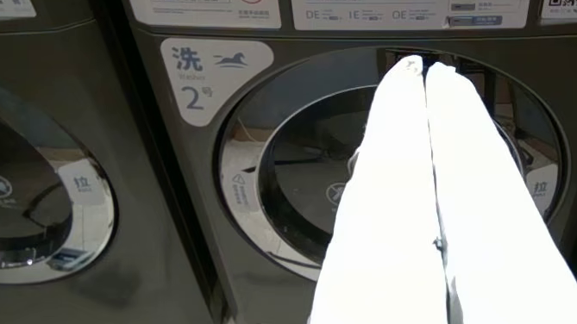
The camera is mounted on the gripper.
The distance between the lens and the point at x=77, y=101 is 0.860 m.
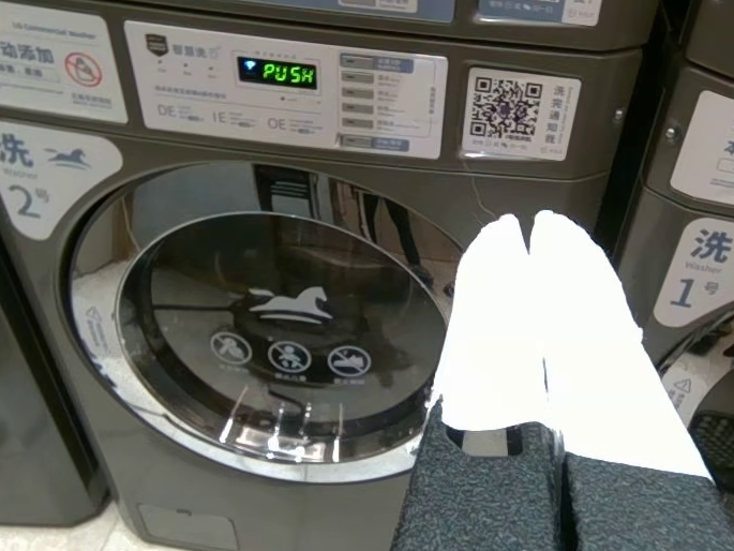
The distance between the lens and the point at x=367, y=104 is 0.640 m.
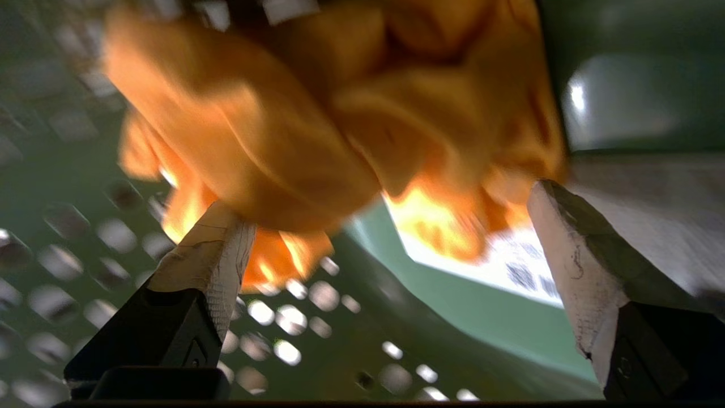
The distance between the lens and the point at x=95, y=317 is 0.216 m.
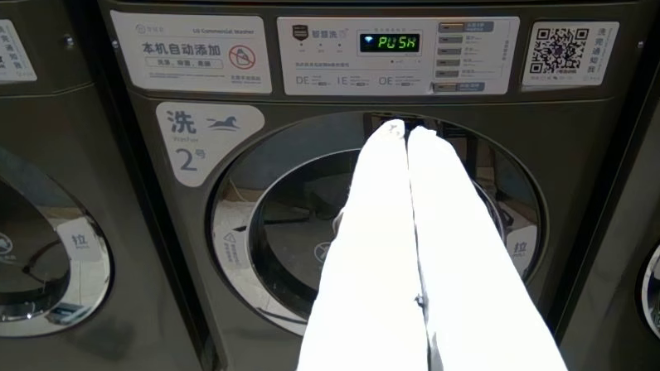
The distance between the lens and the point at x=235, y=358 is 1.163 m.
